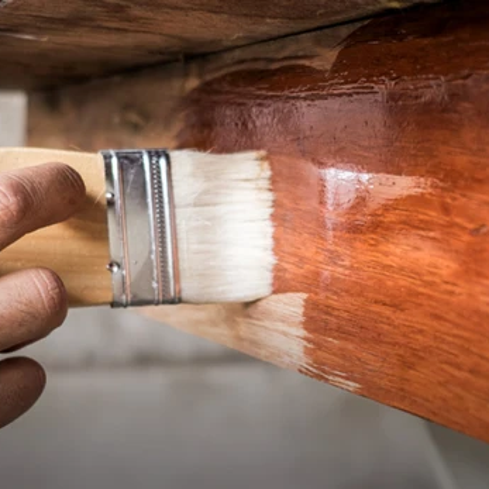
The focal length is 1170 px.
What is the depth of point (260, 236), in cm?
47.9
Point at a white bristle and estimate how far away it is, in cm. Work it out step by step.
Pixel: (223, 226)
Opposite edges: (217, 155), (230, 302)
Size in the image = sqrt((230 - 217)**2 + (302 - 155)**2) = 148 px
Real size ~ 6.0 cm
Distance = focal length * real size / size in the image = 1170 * 6.0 / 148 = 47.4 cm
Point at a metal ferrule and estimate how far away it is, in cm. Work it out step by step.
Pixel: (141, 228)
Opposite edges: (134, 150), (148, 305)
Size in the image = sqrt((148 - 134)**2 + (305 - 150)**2) = 156 px
Real size ~ 6.3 cm
Distance = focal length * real size / size in the image = 1170 * 6.3 / 156 = 47.2 cm
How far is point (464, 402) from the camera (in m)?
0.393
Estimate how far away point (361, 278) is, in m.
0.432
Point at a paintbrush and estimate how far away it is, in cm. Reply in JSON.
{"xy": [133, 224], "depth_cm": 47.0}
